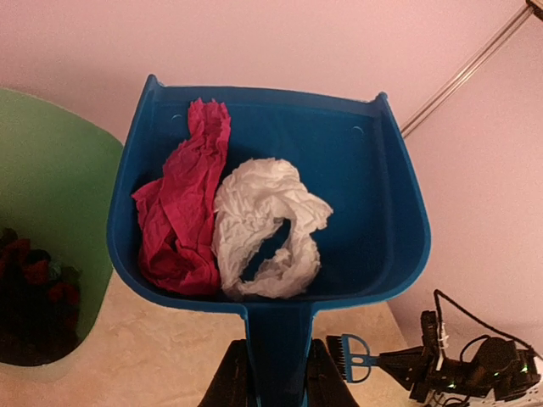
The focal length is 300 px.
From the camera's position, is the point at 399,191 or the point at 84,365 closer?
the point at 399,191

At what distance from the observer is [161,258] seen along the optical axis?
9.9cm

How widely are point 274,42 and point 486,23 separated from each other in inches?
24.68

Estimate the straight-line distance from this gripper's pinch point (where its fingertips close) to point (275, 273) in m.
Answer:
0.028

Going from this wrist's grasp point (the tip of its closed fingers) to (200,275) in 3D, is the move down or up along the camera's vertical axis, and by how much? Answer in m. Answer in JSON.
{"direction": "up", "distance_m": 0.027}

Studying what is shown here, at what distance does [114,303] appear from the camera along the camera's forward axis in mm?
385

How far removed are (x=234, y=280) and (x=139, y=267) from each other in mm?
34

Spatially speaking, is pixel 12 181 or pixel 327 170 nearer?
pixel 327 170

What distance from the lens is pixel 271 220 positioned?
0.106m

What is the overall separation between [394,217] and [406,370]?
1.404 ft

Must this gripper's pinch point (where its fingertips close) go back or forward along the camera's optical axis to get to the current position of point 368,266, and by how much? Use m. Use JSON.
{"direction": "forward", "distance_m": 0.021}

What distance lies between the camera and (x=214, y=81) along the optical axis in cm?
47.8

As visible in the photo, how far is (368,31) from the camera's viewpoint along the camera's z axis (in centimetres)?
49.9

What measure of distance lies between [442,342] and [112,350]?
488 mm

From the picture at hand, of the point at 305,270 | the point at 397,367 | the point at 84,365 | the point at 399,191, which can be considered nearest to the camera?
the point at 305,270

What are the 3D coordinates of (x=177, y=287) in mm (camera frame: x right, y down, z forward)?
(-31, 28, 94)

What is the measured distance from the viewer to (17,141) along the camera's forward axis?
21.5cm

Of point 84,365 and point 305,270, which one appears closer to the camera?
point 305,270

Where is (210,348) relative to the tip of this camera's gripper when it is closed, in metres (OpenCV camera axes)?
(-0.099, 0.180, 0.339)

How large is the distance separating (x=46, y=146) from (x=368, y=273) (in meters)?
0.296

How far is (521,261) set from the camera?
1.916 ft

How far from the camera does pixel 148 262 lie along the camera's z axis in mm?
95

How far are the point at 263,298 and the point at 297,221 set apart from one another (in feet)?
0.096

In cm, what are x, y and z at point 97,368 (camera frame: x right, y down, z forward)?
(-23.2, 21.9, 31.0)

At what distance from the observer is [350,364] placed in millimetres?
486

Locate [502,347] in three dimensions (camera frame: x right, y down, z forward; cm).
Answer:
(34.5, 21.4, 31.9)

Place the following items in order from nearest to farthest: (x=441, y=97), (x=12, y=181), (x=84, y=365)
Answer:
(x=12, y=181)
(x=84, y=365)
(x=441, y=97)
